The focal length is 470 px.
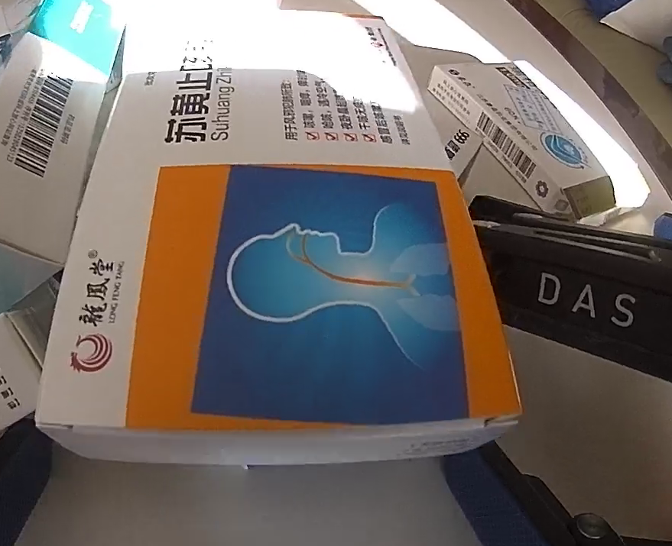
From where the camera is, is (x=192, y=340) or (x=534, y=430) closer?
(x=192, y=340)

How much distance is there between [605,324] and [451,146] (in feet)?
0.291

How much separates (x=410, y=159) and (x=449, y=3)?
0.305 metres

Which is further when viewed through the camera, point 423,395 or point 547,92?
point 547,92

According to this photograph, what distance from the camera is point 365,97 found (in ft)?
0.358

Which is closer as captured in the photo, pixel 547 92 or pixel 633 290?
pixel 633 290

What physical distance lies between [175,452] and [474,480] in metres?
0.064

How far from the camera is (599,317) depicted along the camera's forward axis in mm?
80

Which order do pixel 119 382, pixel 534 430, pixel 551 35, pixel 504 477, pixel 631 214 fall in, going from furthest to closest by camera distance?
pixel 551 35 > pixel 631 214 > pixel 534 430 > pixel 504 477 > pixel 119 382

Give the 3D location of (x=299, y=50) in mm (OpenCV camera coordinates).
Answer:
(-8, -61, 118)

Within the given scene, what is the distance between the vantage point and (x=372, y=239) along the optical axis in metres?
0.084

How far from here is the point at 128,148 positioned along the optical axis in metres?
0.089

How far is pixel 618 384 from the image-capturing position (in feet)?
0.462

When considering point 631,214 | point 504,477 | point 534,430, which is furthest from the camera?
point 631,214

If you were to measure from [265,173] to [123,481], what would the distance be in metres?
0.081

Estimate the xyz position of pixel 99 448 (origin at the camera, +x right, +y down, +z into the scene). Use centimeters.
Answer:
(-3.6, 2.8, 6.3)

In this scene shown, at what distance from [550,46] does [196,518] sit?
37.5cm

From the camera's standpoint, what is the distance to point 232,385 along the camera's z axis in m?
0.065

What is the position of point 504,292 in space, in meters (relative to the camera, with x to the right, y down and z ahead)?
(0.036, 0.004, 0.094)

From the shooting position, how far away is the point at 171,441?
0.062 m

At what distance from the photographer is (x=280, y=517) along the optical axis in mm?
102

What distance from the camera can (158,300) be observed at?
0.071m
